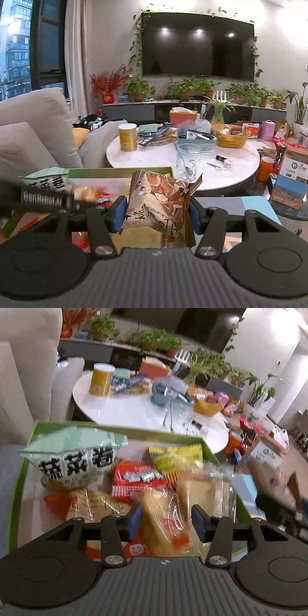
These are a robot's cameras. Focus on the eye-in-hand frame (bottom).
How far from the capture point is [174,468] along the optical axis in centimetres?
20.6

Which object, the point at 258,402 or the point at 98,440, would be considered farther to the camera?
the point at 258,402

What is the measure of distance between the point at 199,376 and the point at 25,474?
2191 millimetres

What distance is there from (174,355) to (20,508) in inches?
82.65

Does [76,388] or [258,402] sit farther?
[258,402]

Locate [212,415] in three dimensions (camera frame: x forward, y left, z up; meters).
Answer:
(0.788, -0.277, 0.221)

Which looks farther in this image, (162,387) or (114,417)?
(162,387)

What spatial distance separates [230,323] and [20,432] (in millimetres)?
2427

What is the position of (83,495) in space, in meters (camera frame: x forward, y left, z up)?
(0.150, 0.065, -0.030)

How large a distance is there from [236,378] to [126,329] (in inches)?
60.34

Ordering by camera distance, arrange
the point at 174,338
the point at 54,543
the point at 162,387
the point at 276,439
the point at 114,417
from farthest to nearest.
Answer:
1. the point at 276,439
2. the point at 174,338
3. the point at 162,387
4. the point at 114,417
5. the point at 54,543

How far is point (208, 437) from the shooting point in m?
0.635

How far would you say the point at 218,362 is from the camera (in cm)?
187.3

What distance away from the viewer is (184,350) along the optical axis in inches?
70.76

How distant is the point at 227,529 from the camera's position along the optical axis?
0.079m

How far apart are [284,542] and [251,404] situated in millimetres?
2821

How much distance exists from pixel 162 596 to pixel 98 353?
6.511 feet

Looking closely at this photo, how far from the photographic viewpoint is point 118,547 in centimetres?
6.8

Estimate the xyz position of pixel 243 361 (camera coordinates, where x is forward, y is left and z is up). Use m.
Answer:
(1.973, -1.236, 1.445)

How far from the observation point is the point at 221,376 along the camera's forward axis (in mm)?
1977

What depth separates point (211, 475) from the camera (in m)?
0.187

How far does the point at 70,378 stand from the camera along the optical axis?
1.675 feet

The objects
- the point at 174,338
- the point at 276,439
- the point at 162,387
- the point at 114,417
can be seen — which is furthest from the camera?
the point at 276,439
